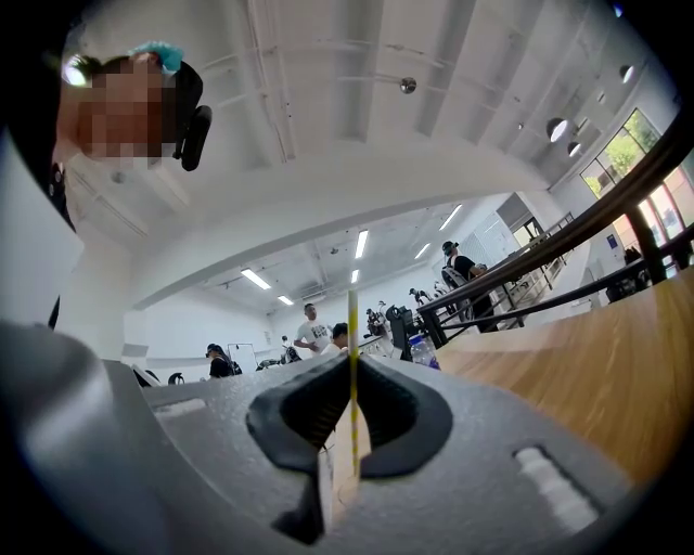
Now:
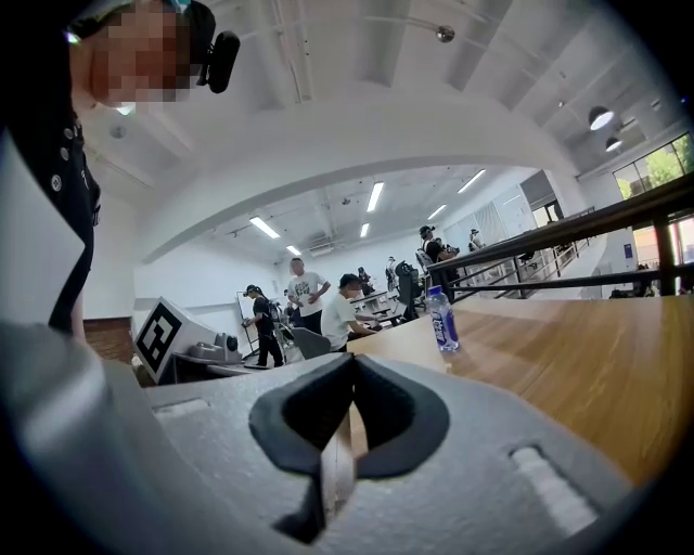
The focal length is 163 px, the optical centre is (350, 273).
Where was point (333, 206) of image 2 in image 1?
[322, 256]
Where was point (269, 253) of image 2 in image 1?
[261, 303]
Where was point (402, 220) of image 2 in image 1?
[390, 263]
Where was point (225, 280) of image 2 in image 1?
[216, 331]
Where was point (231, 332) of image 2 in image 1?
hidden
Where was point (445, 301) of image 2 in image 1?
[427, 350]
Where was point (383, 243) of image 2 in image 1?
[374, 287]
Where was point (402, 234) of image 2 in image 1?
[392, 276]
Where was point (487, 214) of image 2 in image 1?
[470, 245]
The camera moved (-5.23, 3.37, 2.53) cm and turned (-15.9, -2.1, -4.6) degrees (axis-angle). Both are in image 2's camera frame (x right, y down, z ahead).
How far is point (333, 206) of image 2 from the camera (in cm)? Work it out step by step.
Same point in image 1: (322, 256)
Lens distortion: small
With the camera's turn undone = (322, 256) rotated by (15.9, 2.1, 4.6) degrees = (330, 206)
Shift in x = 330 − 333 = -3 px, too small to triangulate
Depth by eye ≈ 403.1 cm
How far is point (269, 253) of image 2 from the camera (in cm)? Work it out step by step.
Same point in image 1: (261, 303)
Lens distortion: small
With the camera's turn undone = (261, 303) rotated by (15.9, 2.1, 4.6) degrees = (269, 250)
Shift in y = 250 − 253 = -3 px, too small to triangulate
Depth by eye ≈ 516.2 cm
